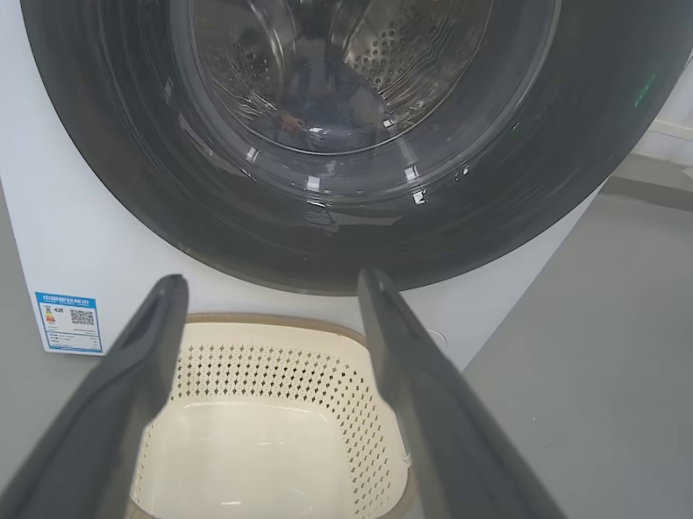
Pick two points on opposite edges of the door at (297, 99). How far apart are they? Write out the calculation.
True size ≈ 45.2 cm
Endpoints: (50, 99), (666, 99)
Size in pixels = 666 − 50 = 616 px
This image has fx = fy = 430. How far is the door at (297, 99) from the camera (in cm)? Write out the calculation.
Distance from the camera = focal length × true size / size in pixels = 430 × 45.2 / 616 = 31.6 cm
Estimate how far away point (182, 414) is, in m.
0.527
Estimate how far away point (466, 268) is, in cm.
41.9
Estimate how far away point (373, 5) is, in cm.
34.8
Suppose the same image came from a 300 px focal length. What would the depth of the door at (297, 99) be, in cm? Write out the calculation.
Distance from the camera = focal length × true size / size in pixels = 300 × 45.2 / 616 = 22.0 cm
